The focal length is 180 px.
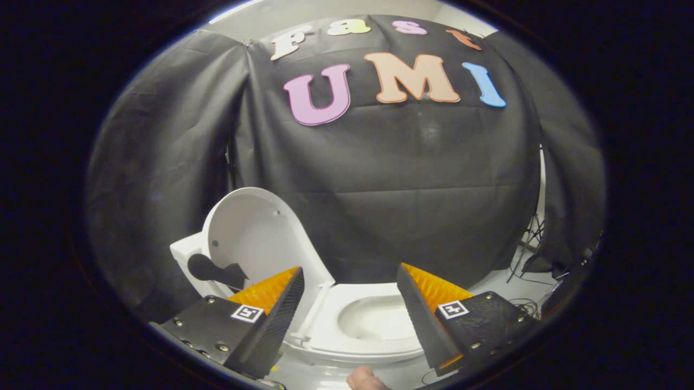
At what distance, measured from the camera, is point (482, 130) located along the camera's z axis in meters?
0.531

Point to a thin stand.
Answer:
(524, 253)

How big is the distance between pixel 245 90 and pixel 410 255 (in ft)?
4.125

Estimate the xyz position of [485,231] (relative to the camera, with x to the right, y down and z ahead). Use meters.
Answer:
(0.584, 0.146, 0.610)

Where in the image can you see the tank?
(186, 251)

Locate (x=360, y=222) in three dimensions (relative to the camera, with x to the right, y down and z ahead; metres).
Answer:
(0.034, 0.097, 0.733)

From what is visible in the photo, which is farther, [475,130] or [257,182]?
[257,182]

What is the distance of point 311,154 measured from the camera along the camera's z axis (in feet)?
2.344

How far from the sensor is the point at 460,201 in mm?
616

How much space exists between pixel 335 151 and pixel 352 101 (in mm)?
260

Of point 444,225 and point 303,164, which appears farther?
point 303,164

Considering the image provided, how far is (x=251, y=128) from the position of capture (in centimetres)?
68.2

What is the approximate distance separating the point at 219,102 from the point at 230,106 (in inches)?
2.59

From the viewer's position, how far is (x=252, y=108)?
26.63 inches

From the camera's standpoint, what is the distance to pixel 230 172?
63.2cm

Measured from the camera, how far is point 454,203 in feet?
2.047

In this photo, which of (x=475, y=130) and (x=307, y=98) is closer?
(x=475, y=130)

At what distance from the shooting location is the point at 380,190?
2.244 feet

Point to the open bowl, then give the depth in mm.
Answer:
[374,319], 431 mm

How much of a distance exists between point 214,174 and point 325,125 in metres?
0.512

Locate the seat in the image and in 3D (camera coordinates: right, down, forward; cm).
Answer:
(331, 325), at (-5.8, 39.3, 37.7)
